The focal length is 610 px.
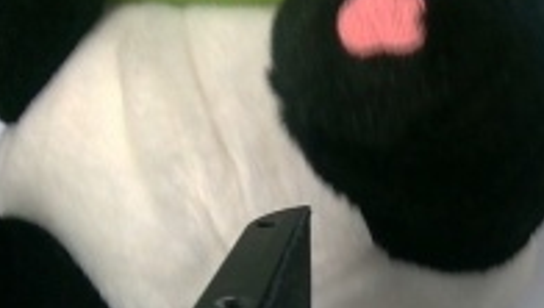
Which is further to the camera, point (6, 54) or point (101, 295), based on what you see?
point (6, 54)

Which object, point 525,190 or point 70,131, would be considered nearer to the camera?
point 525,190

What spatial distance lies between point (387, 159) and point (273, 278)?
25 mm

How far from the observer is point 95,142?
129 millimetres

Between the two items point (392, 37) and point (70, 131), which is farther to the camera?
point (70, 131)

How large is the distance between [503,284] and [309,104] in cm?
7.3

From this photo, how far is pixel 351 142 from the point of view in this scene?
0.289 ft

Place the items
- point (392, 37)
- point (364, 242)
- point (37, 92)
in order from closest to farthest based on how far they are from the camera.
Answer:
point (392, 37)
point (364, 242)
point (37, 92)

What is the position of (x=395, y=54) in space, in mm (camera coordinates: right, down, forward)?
(17, -14, 82)

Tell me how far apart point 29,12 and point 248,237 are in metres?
0.09

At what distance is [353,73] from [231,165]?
41 mm

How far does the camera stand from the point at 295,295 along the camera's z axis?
0.09 m

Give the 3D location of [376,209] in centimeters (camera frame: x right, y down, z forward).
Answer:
(1.8, 0.9, 10.1)

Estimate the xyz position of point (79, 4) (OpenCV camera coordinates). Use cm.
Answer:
(-4.1, -3.2, 14.5)

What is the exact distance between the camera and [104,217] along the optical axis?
0.413 feet

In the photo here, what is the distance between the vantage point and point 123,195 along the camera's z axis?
12.4cm

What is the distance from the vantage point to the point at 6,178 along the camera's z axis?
145 mm

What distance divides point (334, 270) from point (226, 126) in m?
0.04

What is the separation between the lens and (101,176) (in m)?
0.13

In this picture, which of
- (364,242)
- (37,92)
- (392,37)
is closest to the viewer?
(392,37)

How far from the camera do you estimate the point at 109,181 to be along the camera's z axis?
4.95 inches

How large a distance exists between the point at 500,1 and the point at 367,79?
0.02m

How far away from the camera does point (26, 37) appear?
14.7cm
